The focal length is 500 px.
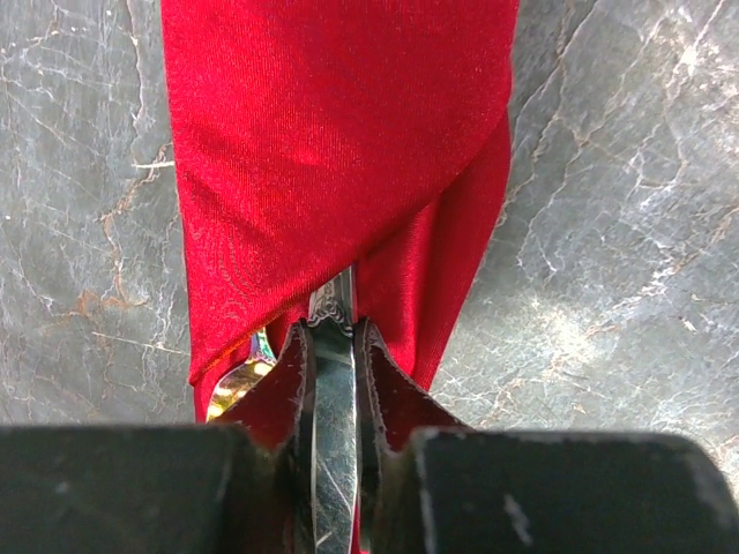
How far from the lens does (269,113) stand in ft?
0.414

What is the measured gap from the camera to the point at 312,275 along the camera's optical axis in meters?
0.140

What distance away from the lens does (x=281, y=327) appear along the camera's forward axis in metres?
0.155

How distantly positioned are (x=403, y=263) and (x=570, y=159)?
4.8 cm

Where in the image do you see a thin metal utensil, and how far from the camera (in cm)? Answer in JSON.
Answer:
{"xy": [333, 388], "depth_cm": 13.4}

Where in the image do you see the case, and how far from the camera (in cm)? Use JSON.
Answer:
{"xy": [321, 140], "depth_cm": 12.5}

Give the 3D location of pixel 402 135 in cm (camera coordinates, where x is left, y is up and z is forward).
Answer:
(-0.8, 3.4, 12.1)

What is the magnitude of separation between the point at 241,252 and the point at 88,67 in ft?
0.249

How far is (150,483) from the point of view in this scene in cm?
3.2

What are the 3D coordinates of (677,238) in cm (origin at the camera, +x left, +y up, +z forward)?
(-7.3, 0.9, 12.2)

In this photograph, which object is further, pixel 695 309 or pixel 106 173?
pixel 106 173

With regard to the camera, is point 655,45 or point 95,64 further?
point 95,64

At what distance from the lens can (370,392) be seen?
0.310 feet

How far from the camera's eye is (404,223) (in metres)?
0.130

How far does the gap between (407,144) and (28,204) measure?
155 mm

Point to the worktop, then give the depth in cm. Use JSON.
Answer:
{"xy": [667, 232], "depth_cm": 12.2}

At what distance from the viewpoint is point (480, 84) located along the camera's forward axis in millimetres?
113

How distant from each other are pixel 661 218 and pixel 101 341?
0.211 meters

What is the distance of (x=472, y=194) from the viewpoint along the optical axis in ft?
0.415

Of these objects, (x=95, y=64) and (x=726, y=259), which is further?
(x=95, y=64)
